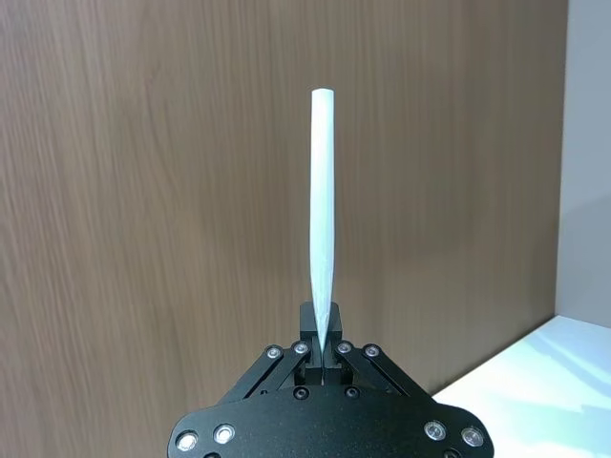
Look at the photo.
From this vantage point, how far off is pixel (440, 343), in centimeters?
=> 50.0 cm
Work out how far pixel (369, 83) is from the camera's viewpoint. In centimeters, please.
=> 38.2 cm
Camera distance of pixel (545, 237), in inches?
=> 26.6 in
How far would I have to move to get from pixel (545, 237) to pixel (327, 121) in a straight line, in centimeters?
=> 65.9 cm
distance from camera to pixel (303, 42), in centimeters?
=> 33.3 cm
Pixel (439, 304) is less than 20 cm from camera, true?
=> no
